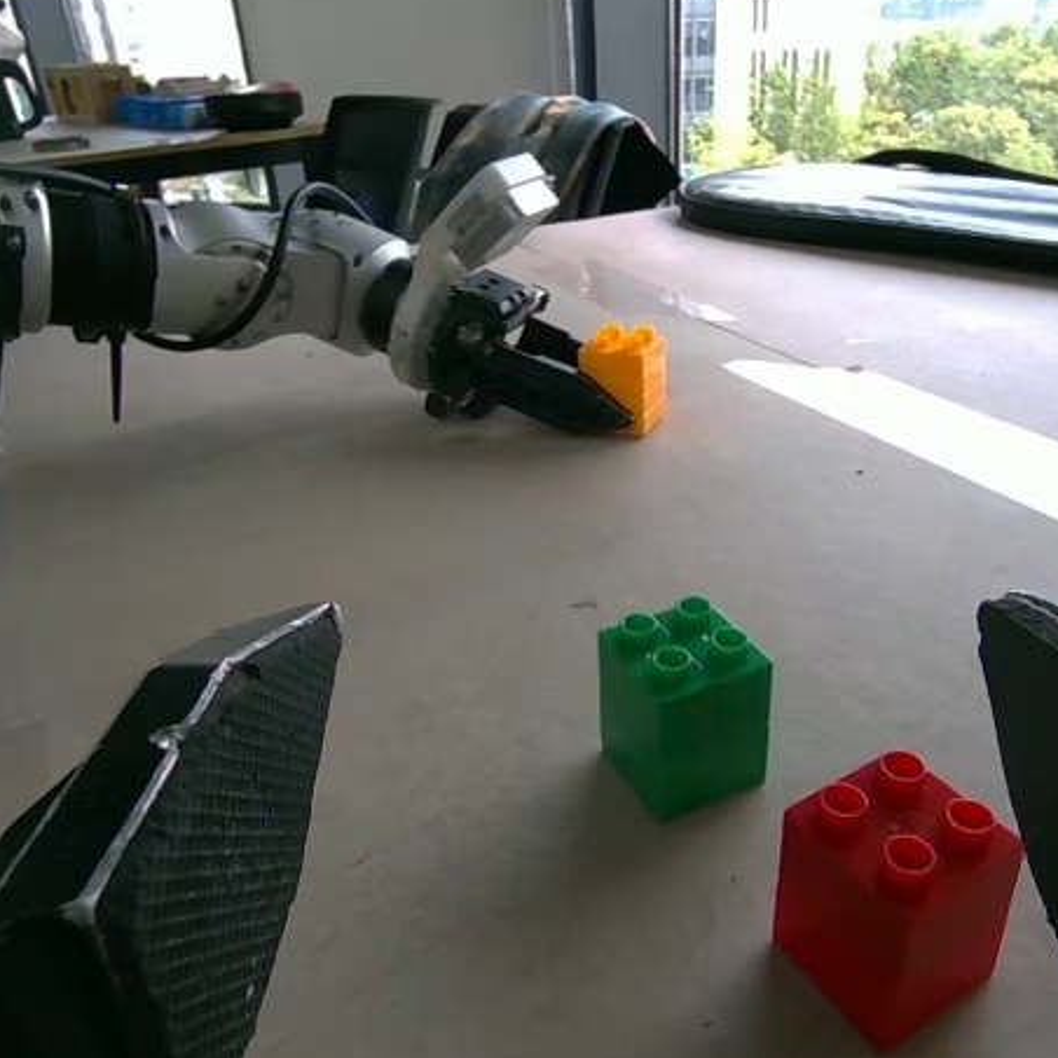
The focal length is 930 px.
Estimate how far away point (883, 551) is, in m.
0.314
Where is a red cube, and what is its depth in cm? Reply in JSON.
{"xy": [895, 867], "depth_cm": 15.4}
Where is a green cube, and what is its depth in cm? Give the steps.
Pixel: (686, 679)
Edges: (685, 598), (685, 811)
Size in the image = 811 - 598 = 213 px
True size ≈ 5.1 cm
Distance from the camera = focal length × true size / size in the image = 930 × 5.1 / 213 = 22.3 cm
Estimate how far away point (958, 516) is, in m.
0.330
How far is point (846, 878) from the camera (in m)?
0.162
